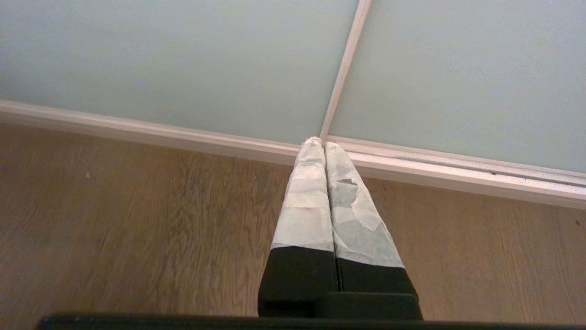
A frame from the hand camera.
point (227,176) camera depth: 30 in
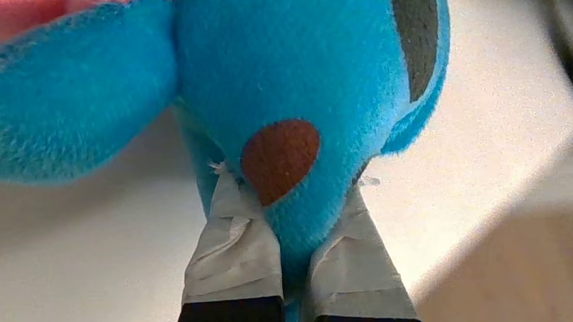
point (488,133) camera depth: 12 in
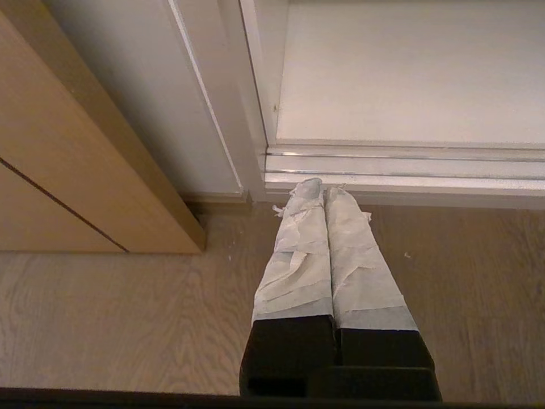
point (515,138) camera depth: 29 in
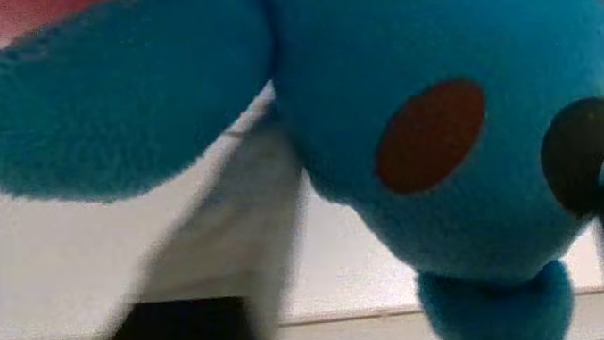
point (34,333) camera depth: 7 in
